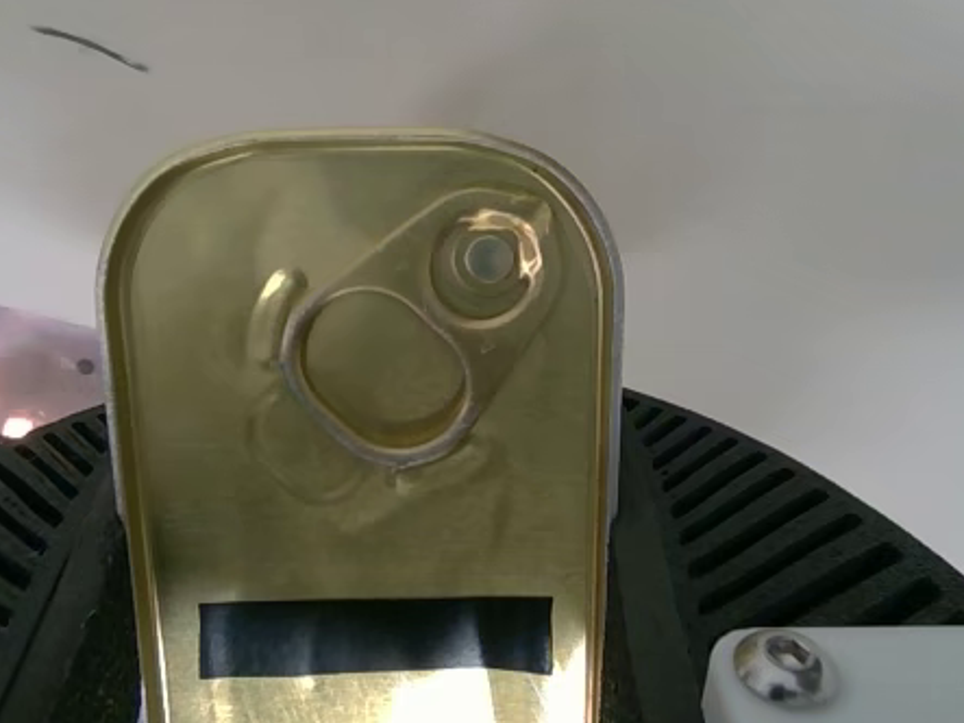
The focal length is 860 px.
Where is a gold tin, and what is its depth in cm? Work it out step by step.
Pixel: (364, 323)
Edges: (122, 505), (610, 505)
Size in pixels = 610 - 122 = 488 px
True size ≈ 5.2 cm
Distance = focal length * true size / size in pixels = 860 * 5.2 / 488 = 9.2 cm
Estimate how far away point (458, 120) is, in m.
0.172
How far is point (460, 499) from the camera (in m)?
0.091
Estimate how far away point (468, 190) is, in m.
0.086
